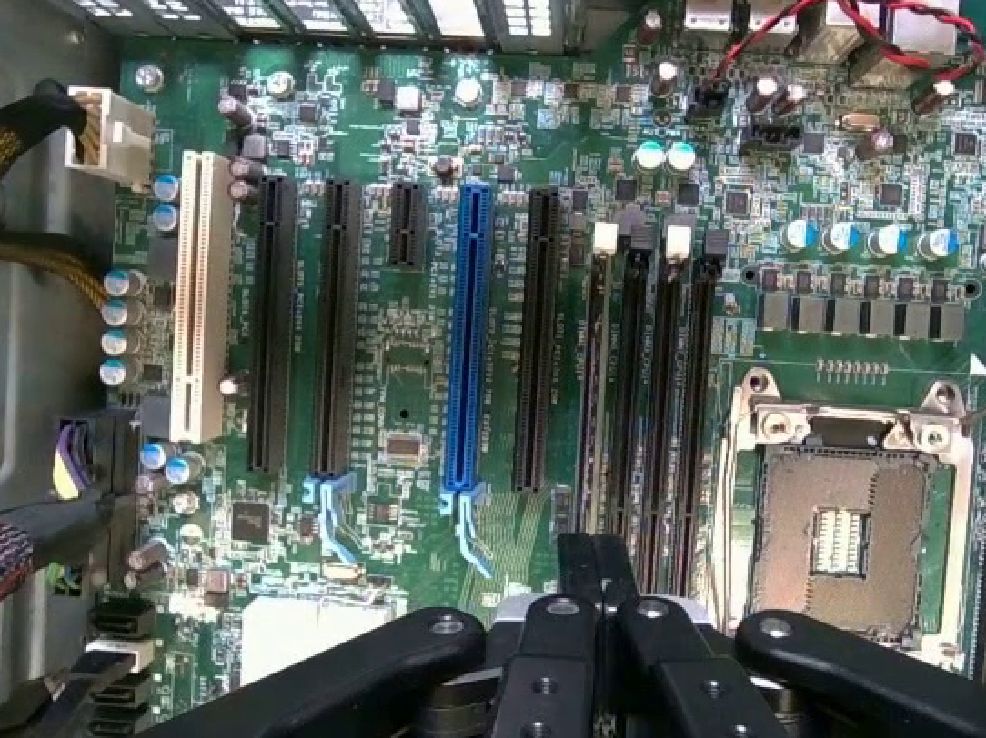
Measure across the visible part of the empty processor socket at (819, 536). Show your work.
Real size ≈ 4.9 cm
Edge pixels: (759, 531), (920, 546)
Size in pixels = √((920 - 759)² + (546 - 531)²) = 162 px
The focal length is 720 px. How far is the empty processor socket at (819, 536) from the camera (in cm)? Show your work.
Distance = focal length · real size / size in pixels = 720 · 4.9 / 162 = 21.8 cm
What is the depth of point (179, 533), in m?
0.227
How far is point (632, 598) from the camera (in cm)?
12.1
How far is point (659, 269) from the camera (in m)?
0.214
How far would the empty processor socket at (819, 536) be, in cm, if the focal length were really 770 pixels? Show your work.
Distance = focal length · real size / size in pixels = 770 · 4.9 / 162 = 23.3 cm
